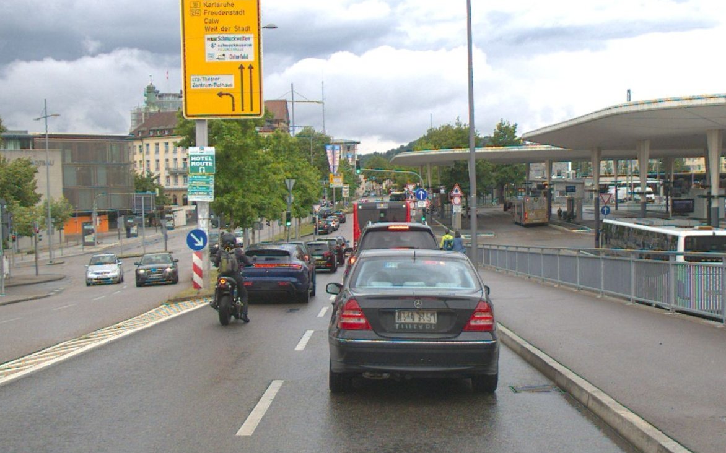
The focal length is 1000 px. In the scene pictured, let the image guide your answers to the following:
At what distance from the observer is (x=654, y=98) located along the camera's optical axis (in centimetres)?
3931

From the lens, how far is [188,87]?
29.1 metres

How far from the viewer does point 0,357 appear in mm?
14276

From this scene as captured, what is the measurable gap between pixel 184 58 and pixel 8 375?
18914 mm

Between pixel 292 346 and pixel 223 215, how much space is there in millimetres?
28520

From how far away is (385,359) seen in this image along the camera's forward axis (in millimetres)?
9113

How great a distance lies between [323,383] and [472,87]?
564 inches

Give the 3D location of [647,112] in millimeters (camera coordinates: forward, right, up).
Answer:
(39686, 11363, 4355)

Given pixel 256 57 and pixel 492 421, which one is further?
pixel 256 57

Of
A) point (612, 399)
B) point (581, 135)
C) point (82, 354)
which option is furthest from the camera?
point (581, 135)

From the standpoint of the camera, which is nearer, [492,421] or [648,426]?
[648,426]

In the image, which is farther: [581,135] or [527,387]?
[581,135]

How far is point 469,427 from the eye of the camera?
320 inches

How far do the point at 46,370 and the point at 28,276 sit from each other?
210ft

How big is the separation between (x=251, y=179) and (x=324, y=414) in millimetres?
31623

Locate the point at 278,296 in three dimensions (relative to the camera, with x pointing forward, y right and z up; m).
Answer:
(23.71, -2.00, -1.57)

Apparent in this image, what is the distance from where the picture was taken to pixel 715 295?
14652mm

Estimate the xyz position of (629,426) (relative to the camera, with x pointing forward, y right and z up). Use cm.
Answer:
(778, 209, -150)

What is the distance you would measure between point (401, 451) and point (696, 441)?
312cm

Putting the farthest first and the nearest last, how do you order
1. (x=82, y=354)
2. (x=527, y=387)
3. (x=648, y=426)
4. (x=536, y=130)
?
(x=536, y=130), (x=82, y=354), (x=527, y=387), (x=648, y=426)

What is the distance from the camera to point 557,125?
177 ft

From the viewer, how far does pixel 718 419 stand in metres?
7.38

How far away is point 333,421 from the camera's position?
28.4ft
